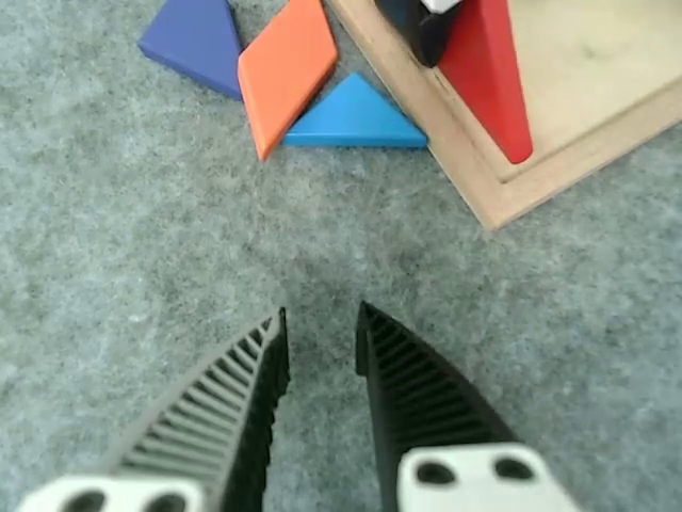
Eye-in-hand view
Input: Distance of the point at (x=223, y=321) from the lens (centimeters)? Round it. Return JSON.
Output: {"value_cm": 15}
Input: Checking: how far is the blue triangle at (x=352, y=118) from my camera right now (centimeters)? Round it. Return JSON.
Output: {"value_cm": 15}
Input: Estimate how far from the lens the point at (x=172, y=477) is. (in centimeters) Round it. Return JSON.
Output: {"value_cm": 8}
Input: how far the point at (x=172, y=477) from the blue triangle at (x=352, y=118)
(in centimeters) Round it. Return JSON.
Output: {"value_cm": 12}
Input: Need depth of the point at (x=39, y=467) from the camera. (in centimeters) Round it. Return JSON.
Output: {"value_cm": 14}
